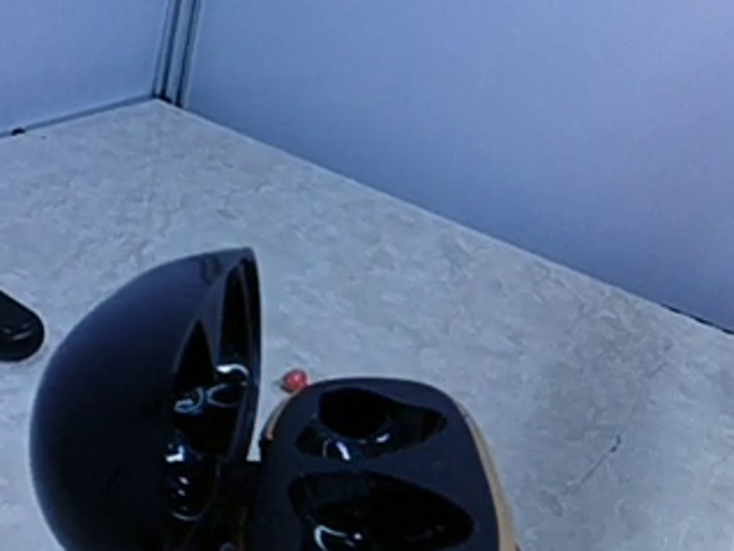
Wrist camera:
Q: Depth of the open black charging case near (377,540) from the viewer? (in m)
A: 0.074 m.
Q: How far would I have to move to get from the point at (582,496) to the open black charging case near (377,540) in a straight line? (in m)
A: 0.434 m.
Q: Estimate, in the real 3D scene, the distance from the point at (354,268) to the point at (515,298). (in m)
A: 0.140 m.
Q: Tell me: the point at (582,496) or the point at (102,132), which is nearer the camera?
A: The point at (582,496).
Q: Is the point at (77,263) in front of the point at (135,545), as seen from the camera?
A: No.
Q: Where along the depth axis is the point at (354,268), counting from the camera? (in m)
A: 0.670 m.
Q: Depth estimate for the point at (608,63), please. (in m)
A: 0.761 m.
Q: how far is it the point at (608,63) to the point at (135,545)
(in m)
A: 0.766 m.
